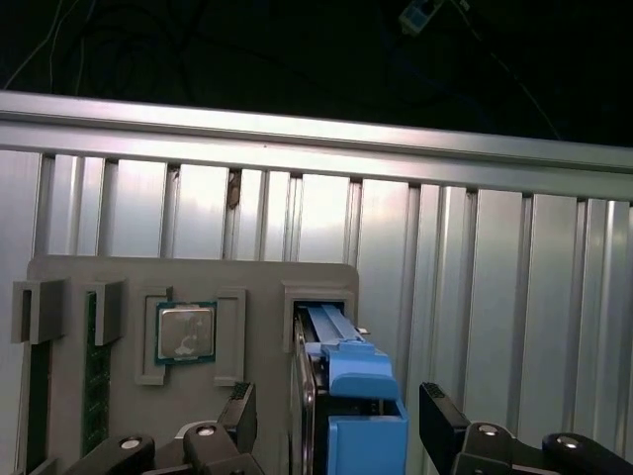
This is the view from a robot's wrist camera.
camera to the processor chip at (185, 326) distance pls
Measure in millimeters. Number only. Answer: 235
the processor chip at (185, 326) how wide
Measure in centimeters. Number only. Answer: 3.3
